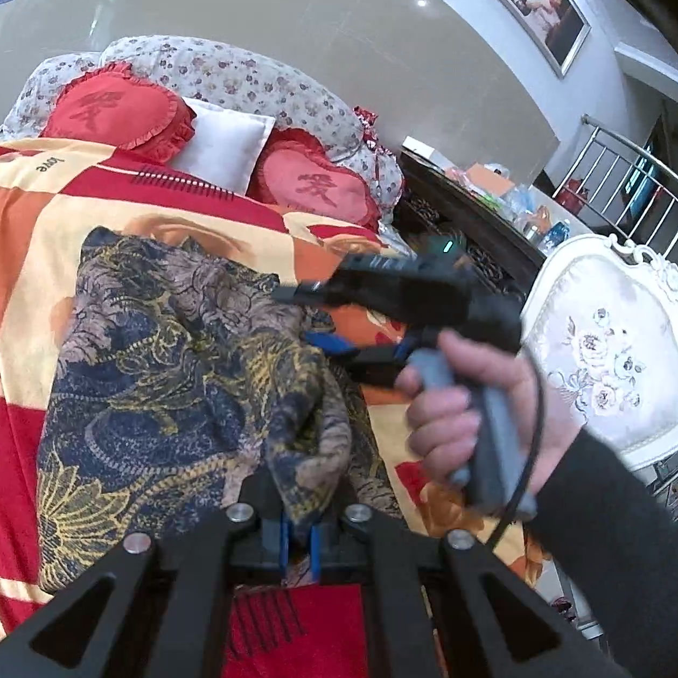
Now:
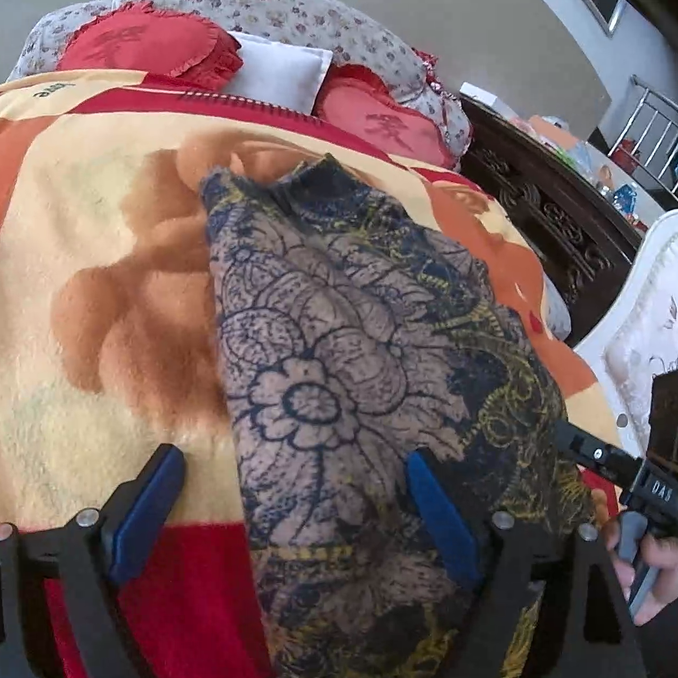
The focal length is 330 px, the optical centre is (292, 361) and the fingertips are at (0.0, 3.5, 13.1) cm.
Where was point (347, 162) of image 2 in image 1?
[228, 233]
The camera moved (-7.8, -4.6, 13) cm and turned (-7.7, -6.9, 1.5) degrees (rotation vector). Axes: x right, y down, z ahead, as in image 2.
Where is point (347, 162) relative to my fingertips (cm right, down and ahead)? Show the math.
In image 1: (228, 233)
Lens distortion: too large to triangulate
Depth by eye: about 21.1 cm
Right of the camera: about 4.1 cm
Down from the camera: about -14.9 cm
Offset = (right, down, depth) - fingertips = (4.1, -14.9, 21.1) - (0.0, 3.5, 13.1) = (4.1, -18.4, 8.0) cm
Would the fingertips close on that exact spot? no
